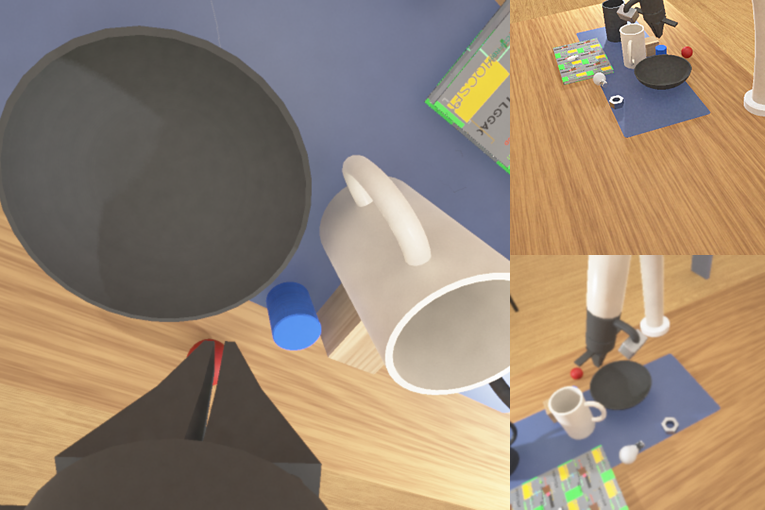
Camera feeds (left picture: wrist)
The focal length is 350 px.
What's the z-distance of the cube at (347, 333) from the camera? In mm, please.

Somewhere near 231mm.

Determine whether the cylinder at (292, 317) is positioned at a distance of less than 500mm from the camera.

yes

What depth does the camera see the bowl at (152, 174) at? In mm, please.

Estimated at 200mm.

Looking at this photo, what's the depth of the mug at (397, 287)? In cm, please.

About 14.3cm.

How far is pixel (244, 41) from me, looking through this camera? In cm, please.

Its depth is about 17.4cm.

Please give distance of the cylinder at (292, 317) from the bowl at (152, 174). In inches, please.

Roughly 4.8in in a straight line.

